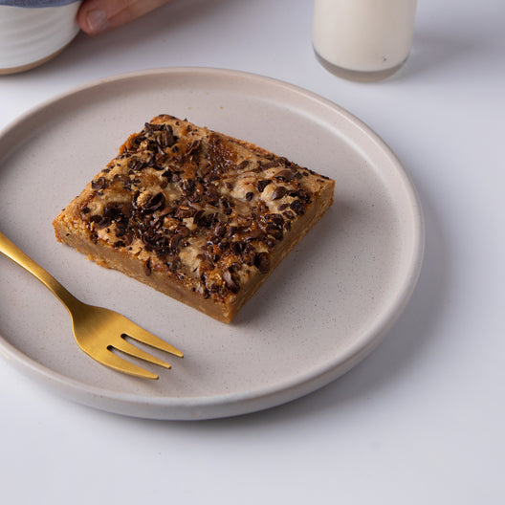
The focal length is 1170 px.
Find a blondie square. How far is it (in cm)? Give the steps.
Position in the image: (195, 214)
Opposite edges: (55, 218), (325, 210)
Size in the image = sqrt((325 - 55)^2 + (218 - 210)^2) = 270 px
True size ≈ 11.7 cm
Distance from the camera = focal length * true size / size in the image = 1170 * 11.7 / 270 = 50.7 cm
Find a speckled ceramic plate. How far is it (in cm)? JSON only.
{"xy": [282, 310], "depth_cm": 48.8}
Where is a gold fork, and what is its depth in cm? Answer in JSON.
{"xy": [82, 316], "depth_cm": 48.6}
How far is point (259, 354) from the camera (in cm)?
47.3
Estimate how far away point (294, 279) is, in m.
0.50
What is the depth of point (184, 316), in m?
0.49
